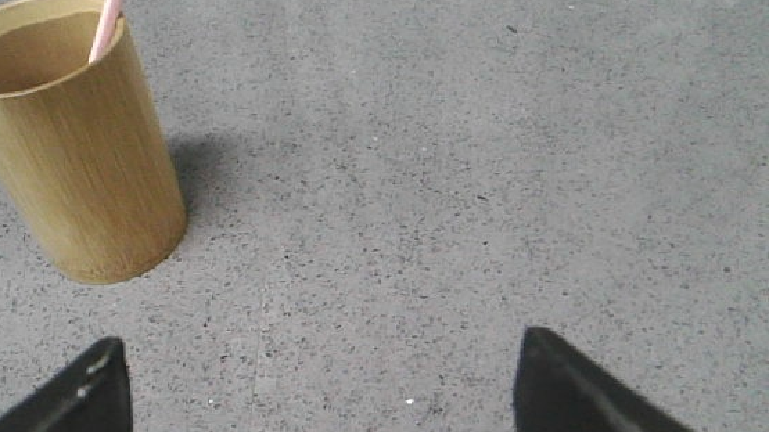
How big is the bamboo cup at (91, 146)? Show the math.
Actual size ~ 14.4 cm
Endpoints: (3, 5), (161, 259)
Apparent size = sqrt((161 - 3)**2 + (259 - 5)**2) = 299 px
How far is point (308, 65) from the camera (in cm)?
48.8
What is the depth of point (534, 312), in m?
0.33
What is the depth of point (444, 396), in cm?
30.6
